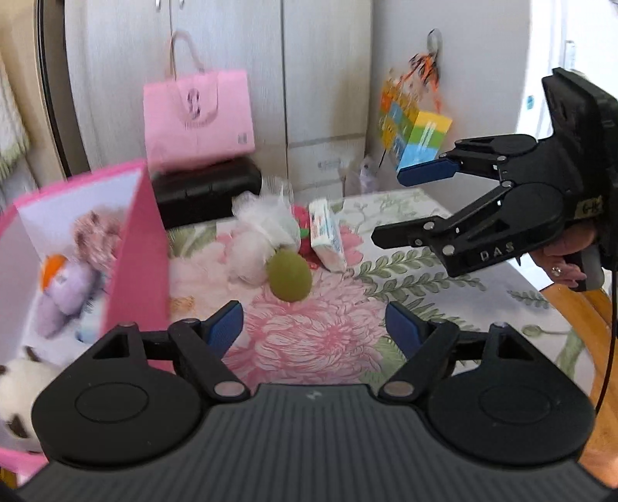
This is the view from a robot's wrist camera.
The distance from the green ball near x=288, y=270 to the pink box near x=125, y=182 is 20 centimetres.
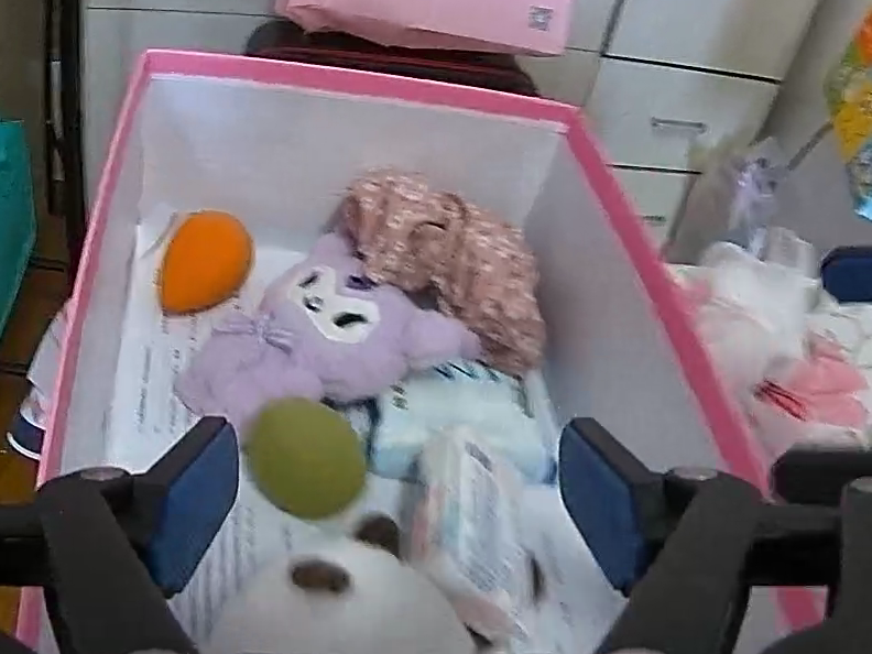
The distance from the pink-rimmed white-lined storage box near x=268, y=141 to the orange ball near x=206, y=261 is 6 centimetres.
